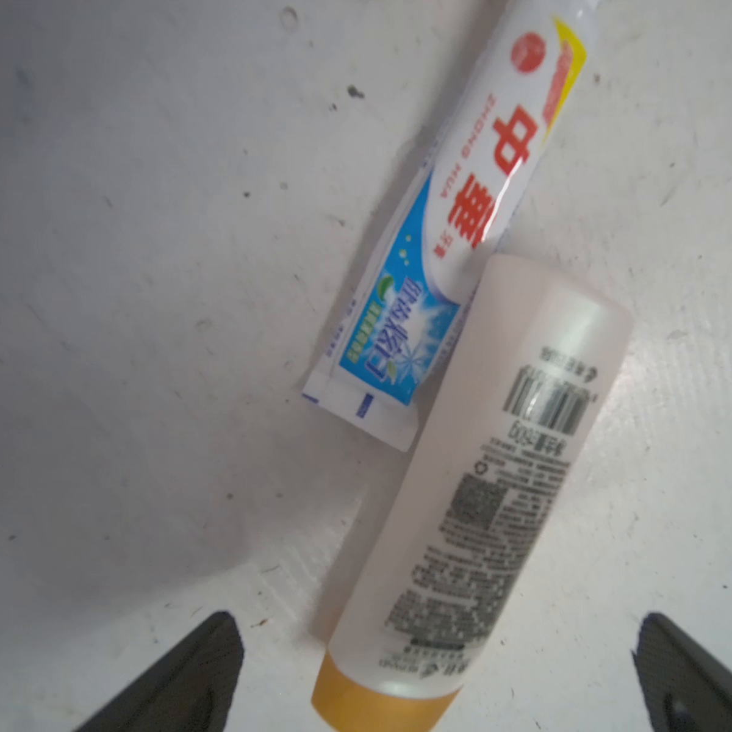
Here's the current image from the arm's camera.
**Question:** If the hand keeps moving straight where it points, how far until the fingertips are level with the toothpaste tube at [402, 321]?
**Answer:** 1.2 inches

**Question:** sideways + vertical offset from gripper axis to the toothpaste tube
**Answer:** 0.2 inches left, 2.3 inches up

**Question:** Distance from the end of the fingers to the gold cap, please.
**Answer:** 1.2 inches

